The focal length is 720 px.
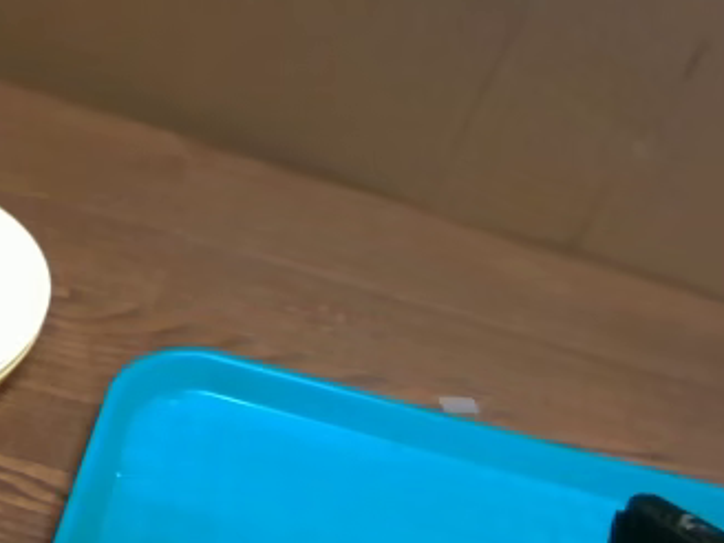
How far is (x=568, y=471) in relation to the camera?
393 millimetres

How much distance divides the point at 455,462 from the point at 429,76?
0.330 metres

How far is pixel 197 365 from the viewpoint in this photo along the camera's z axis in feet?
1.123

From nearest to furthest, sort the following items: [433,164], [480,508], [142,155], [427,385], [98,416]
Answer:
[98,416] → [480,508] → [427,385] → [142,155] → [433,164]

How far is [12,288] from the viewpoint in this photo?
1.088 feet

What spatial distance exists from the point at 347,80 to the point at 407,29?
61 millimetres

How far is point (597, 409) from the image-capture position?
472 millimetres

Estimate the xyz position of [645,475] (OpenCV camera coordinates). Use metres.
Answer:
(0.150, 0.110, 0.406)

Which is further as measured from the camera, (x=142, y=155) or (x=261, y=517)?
(x=142, y=155)

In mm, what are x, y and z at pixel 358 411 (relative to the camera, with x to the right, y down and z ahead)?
(-3, 71, 366)

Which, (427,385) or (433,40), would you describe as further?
(433,40)

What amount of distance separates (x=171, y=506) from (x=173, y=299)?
147mm

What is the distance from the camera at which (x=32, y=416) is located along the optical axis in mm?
296

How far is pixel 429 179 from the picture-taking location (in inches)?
25.20

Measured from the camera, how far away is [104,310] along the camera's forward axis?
1.217 ft

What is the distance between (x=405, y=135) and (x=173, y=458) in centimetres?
38.5

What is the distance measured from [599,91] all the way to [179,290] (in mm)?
382

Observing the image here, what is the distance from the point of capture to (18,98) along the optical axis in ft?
1.769

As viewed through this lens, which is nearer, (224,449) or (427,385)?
(224,449)

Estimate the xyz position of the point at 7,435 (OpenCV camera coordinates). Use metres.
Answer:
(-0.148, 0.069, 0.282)

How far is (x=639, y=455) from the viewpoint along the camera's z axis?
448 mm

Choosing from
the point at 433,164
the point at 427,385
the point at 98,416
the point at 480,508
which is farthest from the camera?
the point at 433,164

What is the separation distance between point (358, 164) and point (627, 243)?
10.17 inches
